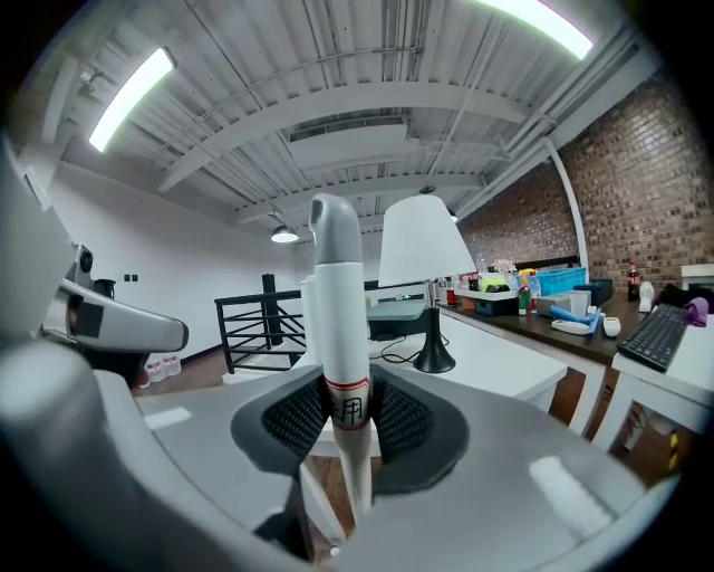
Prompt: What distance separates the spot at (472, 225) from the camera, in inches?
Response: About 139.5 inches

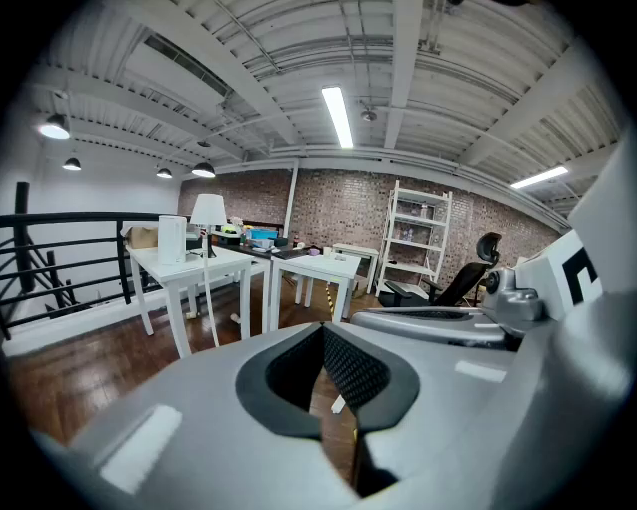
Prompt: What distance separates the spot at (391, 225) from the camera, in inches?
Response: About 91.1 inches

